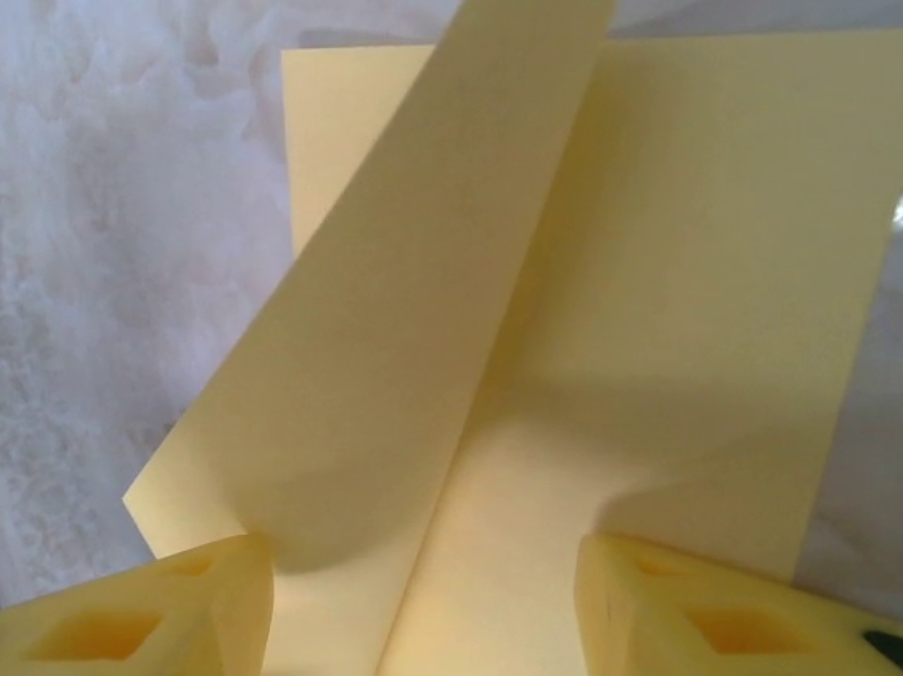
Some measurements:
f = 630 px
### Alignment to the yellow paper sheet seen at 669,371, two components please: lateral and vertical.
right 0.032 metres / up 0.032 metres

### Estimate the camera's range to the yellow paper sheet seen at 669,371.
0.082 metres

